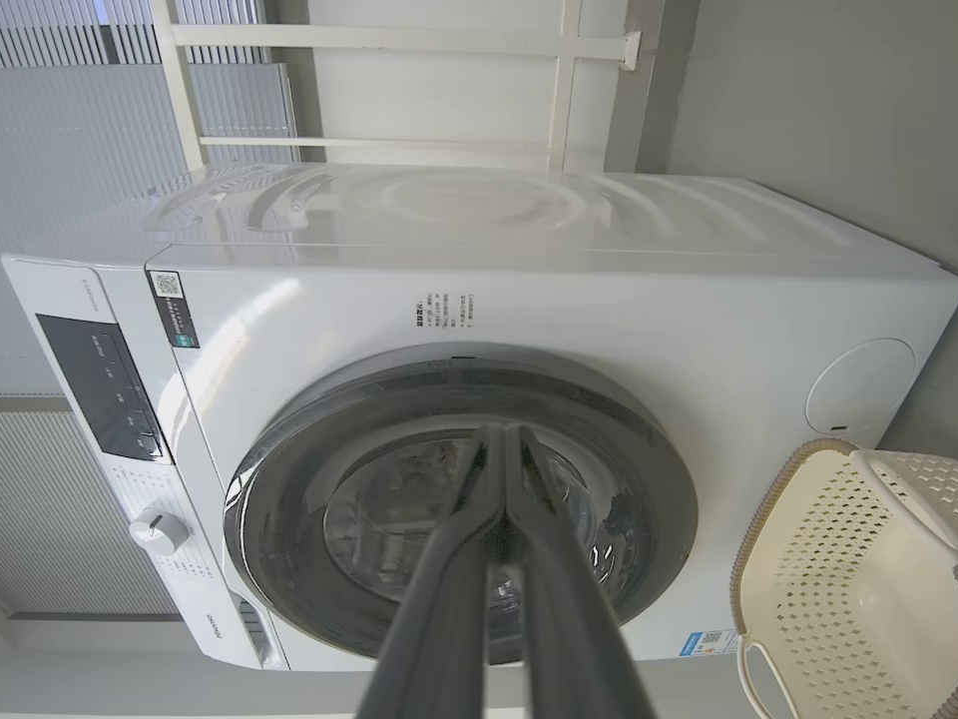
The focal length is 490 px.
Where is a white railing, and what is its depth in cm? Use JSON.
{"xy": [563, 46], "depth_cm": 99.3}
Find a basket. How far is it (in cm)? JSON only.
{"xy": [917, 597], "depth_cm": 47.5}
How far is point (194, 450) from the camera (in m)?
0.44
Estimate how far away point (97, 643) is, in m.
1.72
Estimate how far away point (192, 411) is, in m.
0.42
